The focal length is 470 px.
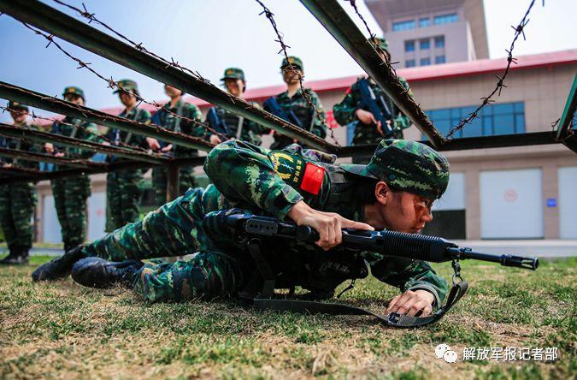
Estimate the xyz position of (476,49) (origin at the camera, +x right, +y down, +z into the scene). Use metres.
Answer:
(20.21, -15.11, 50.47)

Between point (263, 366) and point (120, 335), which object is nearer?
point (263, 366)

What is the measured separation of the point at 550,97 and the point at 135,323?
1827 centimetres

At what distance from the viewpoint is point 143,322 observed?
6.16 feet

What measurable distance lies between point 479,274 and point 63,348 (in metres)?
3.79

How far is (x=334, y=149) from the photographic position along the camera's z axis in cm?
418

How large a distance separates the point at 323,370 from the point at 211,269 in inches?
46.3

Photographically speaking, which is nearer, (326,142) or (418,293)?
(418,293)

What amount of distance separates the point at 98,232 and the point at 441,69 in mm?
17376

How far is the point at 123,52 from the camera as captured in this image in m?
2.19

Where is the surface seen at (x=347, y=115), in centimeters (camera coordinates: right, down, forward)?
(64, -81, 509)

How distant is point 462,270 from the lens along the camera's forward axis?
477 centimetres

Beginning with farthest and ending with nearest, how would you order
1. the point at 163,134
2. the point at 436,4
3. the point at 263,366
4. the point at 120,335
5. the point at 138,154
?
the point at 436,4 > the point at 138,154 > the point at 163,134 > the point at 120,335 > the point at 263,366

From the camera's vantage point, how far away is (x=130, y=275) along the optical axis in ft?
9.40

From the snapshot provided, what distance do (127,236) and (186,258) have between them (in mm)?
2836

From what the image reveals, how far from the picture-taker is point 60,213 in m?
6.45

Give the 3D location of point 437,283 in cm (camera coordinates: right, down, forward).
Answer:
(76, 48, 239)

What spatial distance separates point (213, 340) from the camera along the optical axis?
1.65 m

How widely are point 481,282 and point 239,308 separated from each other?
2.18 m

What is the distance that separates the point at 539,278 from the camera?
3814 mm

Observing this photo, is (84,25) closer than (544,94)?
Yes

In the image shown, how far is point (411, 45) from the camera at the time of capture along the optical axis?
44875 millimetres

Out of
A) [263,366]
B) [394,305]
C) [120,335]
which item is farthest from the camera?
[394,305]
